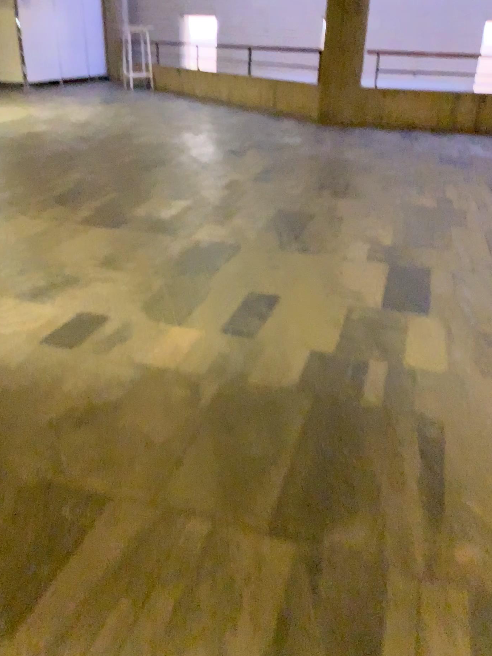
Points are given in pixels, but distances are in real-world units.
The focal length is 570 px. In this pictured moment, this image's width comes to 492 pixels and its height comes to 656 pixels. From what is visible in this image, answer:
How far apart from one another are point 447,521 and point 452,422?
44cm

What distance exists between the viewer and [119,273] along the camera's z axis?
8.91 ft

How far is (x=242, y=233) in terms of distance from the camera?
330 centimetres

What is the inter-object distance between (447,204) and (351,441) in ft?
9.54

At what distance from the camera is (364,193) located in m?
4.19

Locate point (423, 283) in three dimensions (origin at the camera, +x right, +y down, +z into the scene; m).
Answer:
(0.86, -0.21, 2.74)

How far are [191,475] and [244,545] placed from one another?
0.26 m

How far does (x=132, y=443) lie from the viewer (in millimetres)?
1583

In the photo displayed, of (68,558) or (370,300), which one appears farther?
(370,300)

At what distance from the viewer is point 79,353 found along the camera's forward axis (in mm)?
2035

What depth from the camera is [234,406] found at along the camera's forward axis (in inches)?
69.7

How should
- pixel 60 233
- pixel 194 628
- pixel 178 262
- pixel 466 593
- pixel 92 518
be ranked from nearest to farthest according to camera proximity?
pixel 194 628 → pixel 466 593 → pixel 92 518 → pixel 178 262 → pixel 60 233

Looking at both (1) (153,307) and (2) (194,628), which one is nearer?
(2) (194,628)

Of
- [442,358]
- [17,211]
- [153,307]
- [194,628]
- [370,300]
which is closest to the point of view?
[194,628]

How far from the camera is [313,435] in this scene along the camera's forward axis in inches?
65.5

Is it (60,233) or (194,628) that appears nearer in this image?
(194,628)

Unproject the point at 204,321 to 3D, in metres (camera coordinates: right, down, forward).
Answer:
(-0.17, -0.03, 2.28)

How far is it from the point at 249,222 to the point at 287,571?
255 cm

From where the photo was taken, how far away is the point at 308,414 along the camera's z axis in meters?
1.76

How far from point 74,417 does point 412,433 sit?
101 cm

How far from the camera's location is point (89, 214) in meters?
3.60

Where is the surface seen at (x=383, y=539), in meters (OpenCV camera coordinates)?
(0.32, 0.49, 1.32)

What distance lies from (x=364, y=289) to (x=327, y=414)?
1.03 metres
